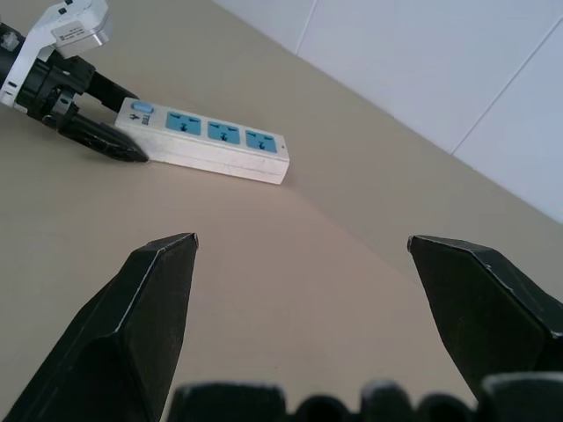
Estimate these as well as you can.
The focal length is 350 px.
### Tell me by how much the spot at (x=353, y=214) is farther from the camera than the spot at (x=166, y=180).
6.8 centimeters.

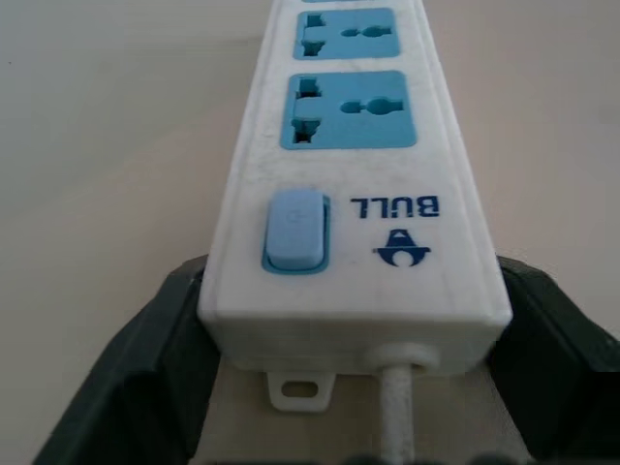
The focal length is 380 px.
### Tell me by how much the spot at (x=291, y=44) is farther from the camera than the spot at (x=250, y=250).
4.4 centimeters.

